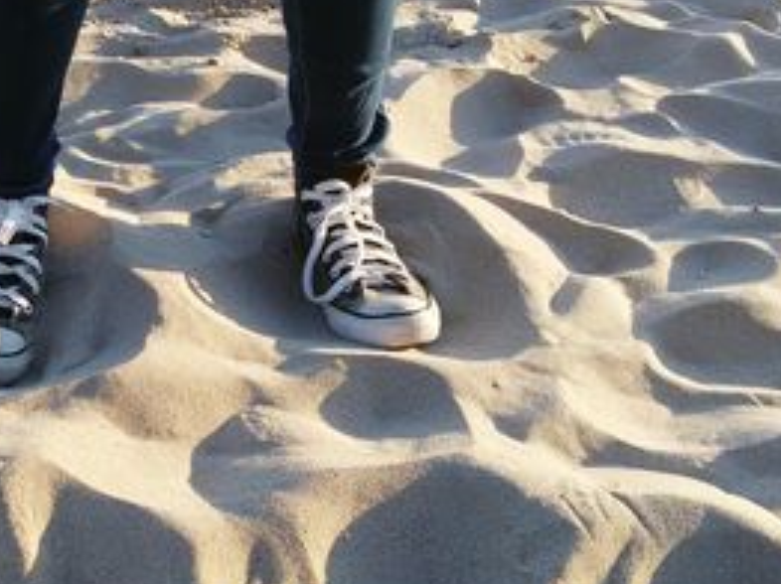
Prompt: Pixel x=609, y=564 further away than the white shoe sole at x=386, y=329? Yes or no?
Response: No

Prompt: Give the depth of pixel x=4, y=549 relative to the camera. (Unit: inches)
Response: 62.5 in

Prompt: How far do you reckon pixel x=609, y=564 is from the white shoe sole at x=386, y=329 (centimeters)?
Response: 35.5 cm

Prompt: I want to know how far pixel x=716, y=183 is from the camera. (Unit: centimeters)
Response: 226.5 cm

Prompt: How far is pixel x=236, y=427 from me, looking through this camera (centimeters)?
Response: 176.1 cm

